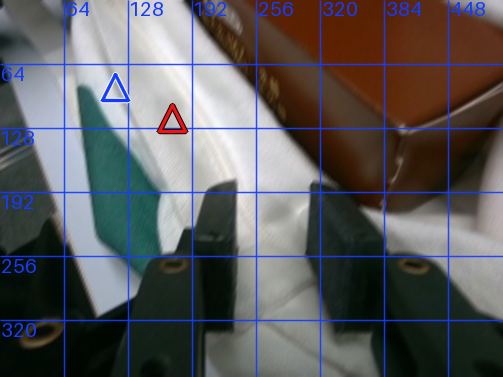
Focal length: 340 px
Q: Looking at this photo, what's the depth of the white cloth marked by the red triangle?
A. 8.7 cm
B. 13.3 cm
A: B
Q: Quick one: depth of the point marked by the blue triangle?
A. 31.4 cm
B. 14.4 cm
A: B
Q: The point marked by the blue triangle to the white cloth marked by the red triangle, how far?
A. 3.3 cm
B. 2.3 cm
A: A
